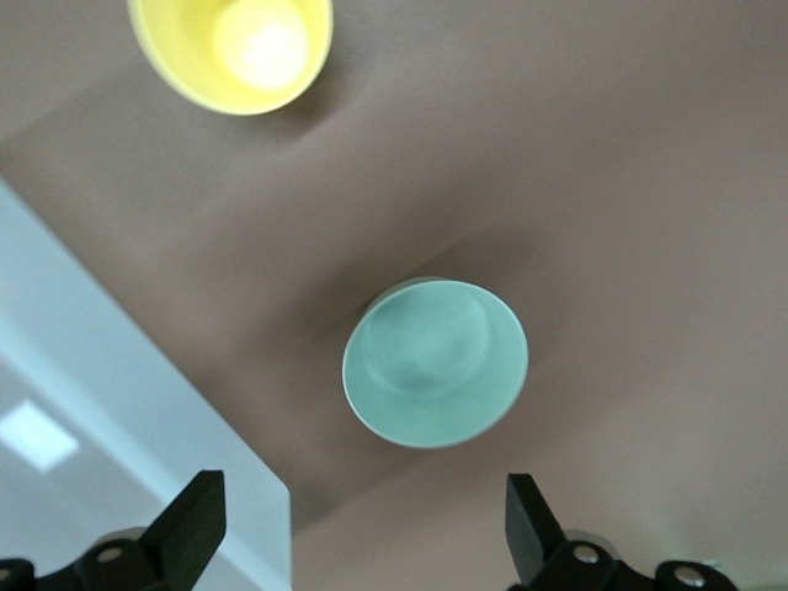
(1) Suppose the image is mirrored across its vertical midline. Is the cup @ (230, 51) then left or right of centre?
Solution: right
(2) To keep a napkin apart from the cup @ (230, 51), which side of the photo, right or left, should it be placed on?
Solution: right
